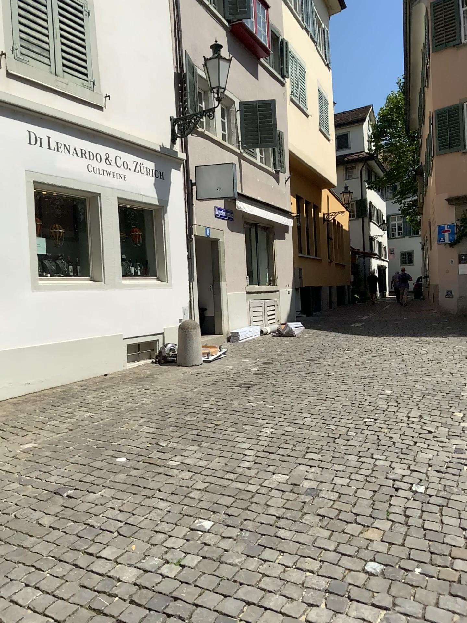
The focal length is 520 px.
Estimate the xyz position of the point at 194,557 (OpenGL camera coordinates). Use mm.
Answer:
(-199, -1232, -2582)

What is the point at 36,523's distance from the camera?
2.99m

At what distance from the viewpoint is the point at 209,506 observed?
3133 mm

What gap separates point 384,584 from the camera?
2.36m

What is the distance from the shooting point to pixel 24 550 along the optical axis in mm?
2707

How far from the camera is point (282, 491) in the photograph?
10.9 feet

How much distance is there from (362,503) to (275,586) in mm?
980

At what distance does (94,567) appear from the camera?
8.27 feet

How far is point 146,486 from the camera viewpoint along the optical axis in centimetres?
345

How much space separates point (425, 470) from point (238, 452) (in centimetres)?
139

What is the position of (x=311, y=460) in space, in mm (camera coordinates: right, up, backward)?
(572, -1117, -3857)

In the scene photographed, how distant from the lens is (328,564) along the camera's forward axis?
2502 millimetres

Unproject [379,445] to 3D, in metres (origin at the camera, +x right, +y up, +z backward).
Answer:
(1.16, -1.08, -4.13)

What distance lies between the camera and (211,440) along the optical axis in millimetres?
4449
